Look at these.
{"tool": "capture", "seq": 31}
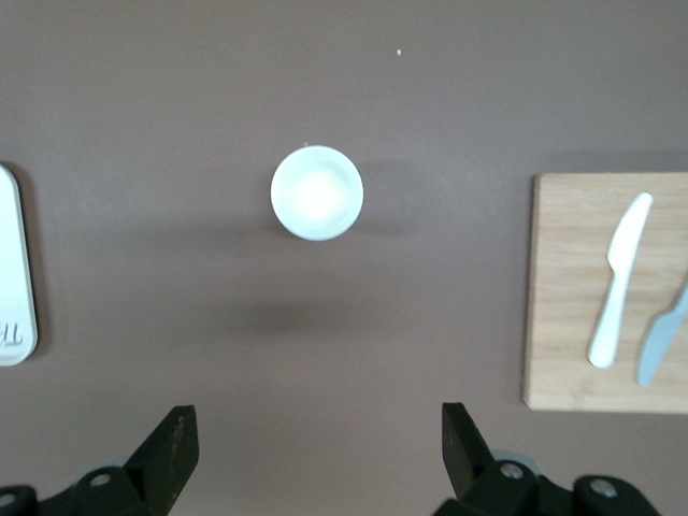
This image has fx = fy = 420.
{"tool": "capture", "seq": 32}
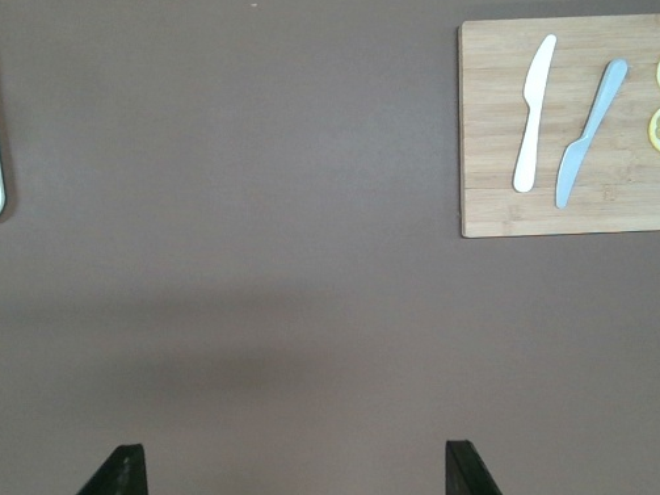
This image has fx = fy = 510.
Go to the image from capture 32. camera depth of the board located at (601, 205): 22.8 in
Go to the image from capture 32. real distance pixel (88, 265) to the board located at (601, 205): 23.5 in
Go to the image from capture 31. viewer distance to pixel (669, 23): 15.2 in
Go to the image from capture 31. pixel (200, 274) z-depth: 17.2 in
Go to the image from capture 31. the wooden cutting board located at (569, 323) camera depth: 16.1 in
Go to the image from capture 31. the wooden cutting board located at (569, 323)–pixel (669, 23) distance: 11.7 in
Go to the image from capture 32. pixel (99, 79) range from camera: 22.7 in
